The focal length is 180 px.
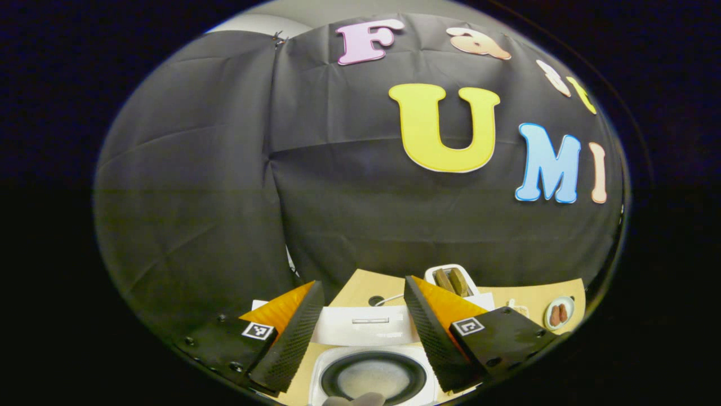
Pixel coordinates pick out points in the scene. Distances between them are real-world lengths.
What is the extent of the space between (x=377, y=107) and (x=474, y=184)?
16.96 inches

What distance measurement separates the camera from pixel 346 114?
0.56 meters

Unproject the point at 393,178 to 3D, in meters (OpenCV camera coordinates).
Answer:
(0.110, -0.102, 0.588)

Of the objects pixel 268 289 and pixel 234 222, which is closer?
pixel 234 222

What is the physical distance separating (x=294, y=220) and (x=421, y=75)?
85.2cm

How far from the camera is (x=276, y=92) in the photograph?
0.60 meters

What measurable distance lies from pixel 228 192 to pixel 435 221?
2.512 feet

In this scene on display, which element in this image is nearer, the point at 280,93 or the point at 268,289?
the point at 280,93

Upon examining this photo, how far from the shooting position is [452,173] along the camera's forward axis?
0.52 meters

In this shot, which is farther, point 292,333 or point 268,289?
point 268,289

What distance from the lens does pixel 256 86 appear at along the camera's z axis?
524mm

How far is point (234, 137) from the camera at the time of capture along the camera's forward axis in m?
0.52

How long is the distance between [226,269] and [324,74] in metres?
0.96

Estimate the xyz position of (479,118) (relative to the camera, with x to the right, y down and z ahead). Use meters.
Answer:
(0.371, -0.307, 0.410)

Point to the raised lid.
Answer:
[366,325]

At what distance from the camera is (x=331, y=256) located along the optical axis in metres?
0.80

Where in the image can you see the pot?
(374, 376)

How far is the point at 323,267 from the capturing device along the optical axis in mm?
850

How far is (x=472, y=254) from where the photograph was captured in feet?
1.92
